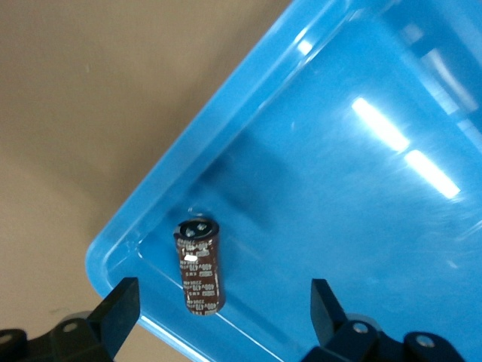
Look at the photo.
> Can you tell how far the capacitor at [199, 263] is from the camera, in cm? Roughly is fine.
The capacitor at [199, 263] sits 19 cm from the camera.
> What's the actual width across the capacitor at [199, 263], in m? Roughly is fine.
Edge to edge, the capacitor at [199, 263] spans 0.03 m.
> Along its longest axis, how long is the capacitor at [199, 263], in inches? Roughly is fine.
A ruler laid along the capacitor at [199, 263] would read about 3 in.
